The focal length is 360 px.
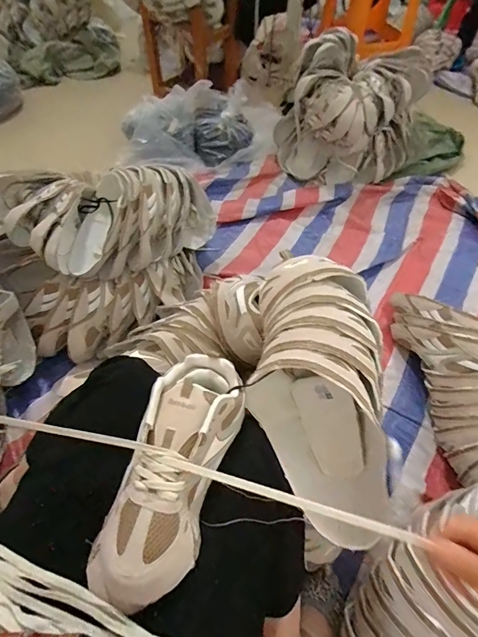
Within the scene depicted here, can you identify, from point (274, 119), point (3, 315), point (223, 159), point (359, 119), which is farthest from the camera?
point (274, 119)

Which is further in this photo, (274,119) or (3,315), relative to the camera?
(274,119)

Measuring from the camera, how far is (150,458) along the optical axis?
0.38 m

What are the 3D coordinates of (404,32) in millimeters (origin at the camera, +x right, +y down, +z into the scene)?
(695, -1202, 1517)

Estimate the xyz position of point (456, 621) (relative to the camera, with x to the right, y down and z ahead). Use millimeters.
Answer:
(272, 378, 451)

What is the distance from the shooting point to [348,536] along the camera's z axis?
1.452 ft

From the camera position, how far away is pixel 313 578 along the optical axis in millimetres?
578

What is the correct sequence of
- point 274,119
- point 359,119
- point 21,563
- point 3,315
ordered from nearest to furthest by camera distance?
point 21,563 < point 3,315 < point 359,119 < point 274,119

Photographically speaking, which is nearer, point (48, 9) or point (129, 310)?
point (129, 310)

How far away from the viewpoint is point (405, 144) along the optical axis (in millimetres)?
1200

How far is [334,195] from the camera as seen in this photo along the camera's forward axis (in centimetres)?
115.3

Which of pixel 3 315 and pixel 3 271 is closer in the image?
pixel 3 315

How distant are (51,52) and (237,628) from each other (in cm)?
205.1

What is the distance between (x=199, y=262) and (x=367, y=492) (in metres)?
0.71

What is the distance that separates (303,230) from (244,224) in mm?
184

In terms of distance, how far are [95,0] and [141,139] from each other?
1095 millimetres

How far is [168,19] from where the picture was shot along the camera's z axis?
4.143 feet

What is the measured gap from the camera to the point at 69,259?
2.602ft

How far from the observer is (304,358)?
1.366ft

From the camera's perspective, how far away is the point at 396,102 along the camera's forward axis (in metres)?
1.08

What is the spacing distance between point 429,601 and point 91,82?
84.59 inches

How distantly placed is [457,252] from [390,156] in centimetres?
39.2

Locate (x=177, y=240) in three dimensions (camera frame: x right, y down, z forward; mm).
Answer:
(-146, -186, 858)
